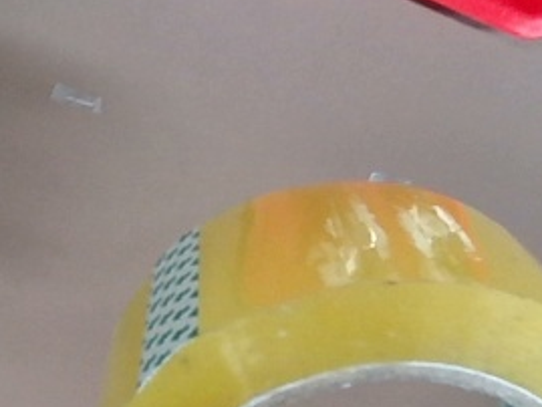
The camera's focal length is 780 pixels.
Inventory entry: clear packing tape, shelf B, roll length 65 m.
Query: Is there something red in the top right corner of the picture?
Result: Yes, part of a red object
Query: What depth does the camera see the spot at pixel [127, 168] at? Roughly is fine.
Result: Looks like 44 cm.
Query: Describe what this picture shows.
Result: A roll of clear yellowish tape sits on a plain grey-brown surface, with small clear scraps near it and part of a red object in the top right corner.
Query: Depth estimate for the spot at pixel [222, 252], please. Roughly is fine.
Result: 15 cm or so.
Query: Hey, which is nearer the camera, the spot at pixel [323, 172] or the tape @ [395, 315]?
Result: The tape @ [395, 315] is closest.
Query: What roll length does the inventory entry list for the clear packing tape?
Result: 65 m
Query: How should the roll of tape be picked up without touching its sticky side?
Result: Hold it by its flat sides
